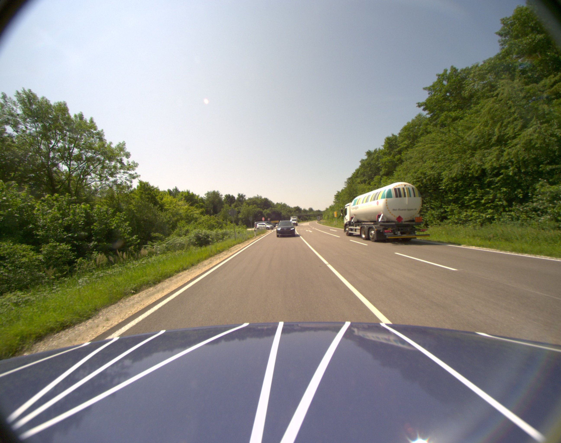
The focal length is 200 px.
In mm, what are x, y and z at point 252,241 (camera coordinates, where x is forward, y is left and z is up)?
(17341, 2523, -1599)

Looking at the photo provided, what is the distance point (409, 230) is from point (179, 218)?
22747mm

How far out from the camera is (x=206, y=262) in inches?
370

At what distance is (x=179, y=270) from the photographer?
23.3 ft

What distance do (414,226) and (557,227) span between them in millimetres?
7411

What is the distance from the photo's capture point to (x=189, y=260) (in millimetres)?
8943

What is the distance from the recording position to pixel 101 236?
911 centimetres

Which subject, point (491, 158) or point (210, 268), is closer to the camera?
point (210, 268)

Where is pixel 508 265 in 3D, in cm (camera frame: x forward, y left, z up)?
(652, -751, -137)

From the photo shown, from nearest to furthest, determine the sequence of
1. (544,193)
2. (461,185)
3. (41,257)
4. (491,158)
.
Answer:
(41,257)
(544,193)
(491,158)
(461,185)

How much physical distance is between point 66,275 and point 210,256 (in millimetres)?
5129

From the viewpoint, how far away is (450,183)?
1550cm

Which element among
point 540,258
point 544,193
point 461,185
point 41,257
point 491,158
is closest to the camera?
point 41,257

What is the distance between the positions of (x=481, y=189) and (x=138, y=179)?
28.5 meters

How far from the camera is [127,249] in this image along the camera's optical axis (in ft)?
35.7

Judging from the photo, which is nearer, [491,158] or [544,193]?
[544,193]

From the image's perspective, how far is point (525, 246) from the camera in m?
9.23

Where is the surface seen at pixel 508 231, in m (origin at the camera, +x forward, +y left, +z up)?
(10.89, -12.52, -0.41)

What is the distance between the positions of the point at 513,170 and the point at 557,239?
563 cm

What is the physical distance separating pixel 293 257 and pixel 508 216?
1472 centimetres

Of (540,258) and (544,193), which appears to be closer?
(540,258)

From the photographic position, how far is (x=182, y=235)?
1774 cm

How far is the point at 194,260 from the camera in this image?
8.71m
